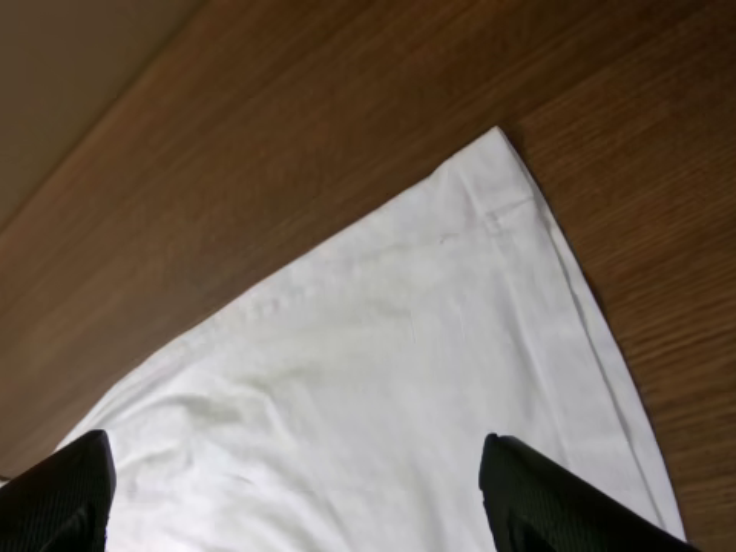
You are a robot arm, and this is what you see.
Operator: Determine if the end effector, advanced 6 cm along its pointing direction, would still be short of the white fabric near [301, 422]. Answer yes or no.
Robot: Yes.
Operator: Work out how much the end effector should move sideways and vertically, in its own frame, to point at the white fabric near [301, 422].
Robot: 0.5 cm to the left, 12.8 cm down.
